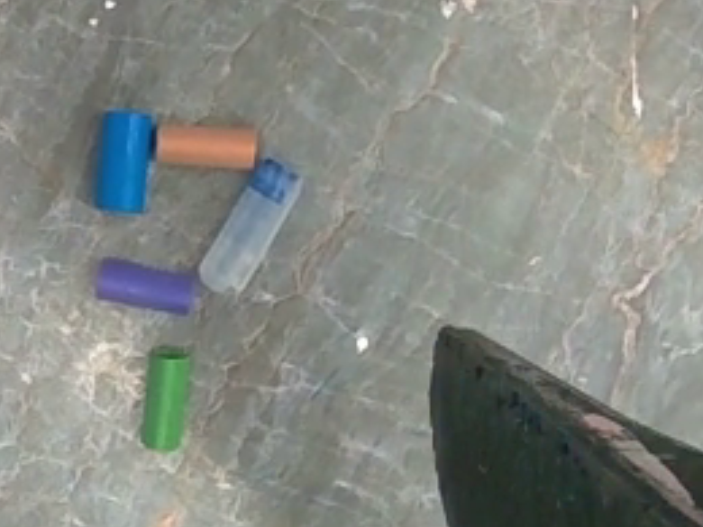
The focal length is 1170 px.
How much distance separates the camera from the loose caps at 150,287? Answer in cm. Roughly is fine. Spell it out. thirty-six centimetres
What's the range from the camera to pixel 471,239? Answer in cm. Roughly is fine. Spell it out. thirty-eight centimetres
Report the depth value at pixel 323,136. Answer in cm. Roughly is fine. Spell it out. thirty-seven centimetres
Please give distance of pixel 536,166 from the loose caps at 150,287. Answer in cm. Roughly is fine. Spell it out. twelve centimetres
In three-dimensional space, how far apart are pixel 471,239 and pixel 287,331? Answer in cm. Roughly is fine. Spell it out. six centimetres
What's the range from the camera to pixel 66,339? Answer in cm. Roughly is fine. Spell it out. thirty-seven centimetres
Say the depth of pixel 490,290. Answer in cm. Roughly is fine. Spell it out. thirty-eight centimetres
